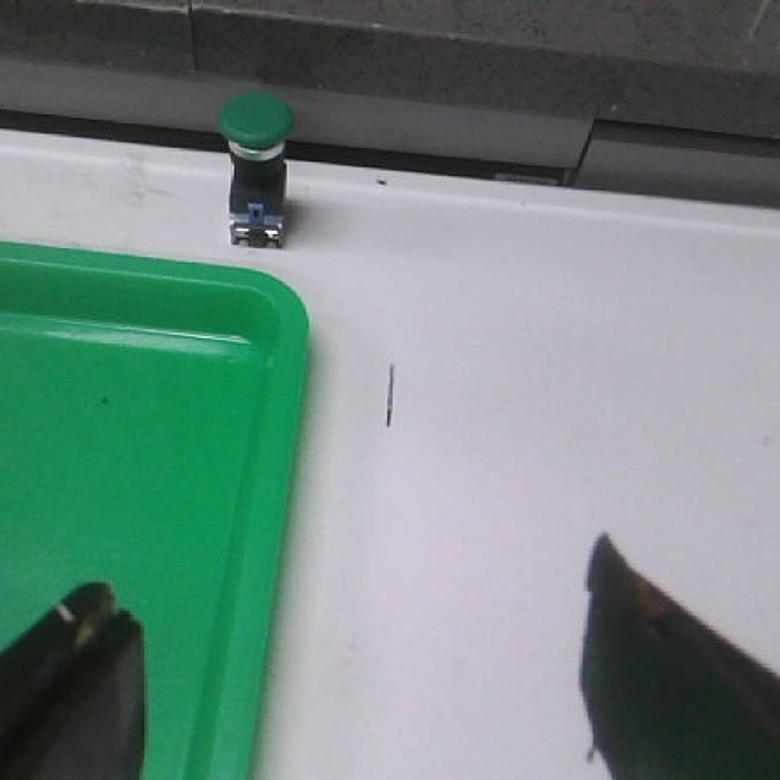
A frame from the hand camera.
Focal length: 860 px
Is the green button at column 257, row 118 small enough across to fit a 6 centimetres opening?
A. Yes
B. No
A.
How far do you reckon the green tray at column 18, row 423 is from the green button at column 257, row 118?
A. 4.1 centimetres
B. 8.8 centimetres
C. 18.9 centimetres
C.
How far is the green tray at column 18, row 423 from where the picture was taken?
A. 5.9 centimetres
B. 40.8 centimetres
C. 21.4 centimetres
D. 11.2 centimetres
B.
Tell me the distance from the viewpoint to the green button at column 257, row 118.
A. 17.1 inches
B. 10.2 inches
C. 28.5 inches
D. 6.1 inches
A.
